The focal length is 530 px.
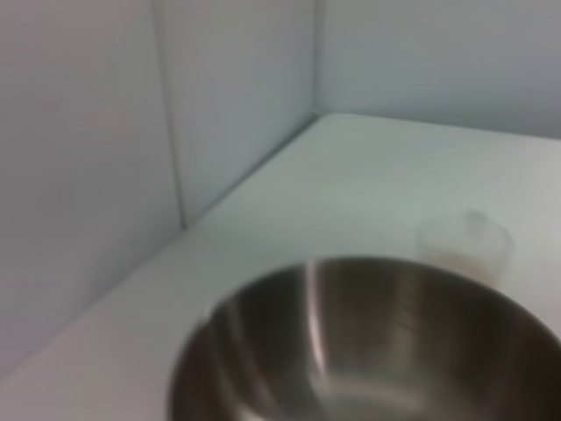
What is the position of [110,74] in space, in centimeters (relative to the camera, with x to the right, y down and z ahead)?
(-13.6, -11.5, 44.4)

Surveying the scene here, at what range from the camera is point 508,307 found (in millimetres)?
324

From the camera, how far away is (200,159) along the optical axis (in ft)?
1.951

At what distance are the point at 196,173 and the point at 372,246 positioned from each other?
0.685 ft

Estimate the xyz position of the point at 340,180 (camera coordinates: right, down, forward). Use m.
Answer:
(0.082, -0.041, 0.664)

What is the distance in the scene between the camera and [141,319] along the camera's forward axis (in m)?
0.463

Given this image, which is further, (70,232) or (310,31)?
(310,31)

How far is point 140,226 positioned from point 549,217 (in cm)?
42.2

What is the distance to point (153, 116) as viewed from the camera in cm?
50.5

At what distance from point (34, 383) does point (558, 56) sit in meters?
0.732

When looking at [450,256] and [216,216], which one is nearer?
[450,256]

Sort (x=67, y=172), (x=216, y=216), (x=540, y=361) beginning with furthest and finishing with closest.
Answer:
(x=216, y=216) → (x=67, y=172) → (x=540, y=361)

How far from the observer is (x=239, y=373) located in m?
0.358

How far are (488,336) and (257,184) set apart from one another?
0.377m

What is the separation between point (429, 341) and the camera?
0.367 m

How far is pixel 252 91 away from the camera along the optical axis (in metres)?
0.670

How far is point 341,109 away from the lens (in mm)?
865

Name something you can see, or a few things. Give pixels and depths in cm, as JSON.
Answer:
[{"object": "cup", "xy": [465, 246], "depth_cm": 52.7}, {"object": "bowl", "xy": [377, 343], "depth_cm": 38.4}]
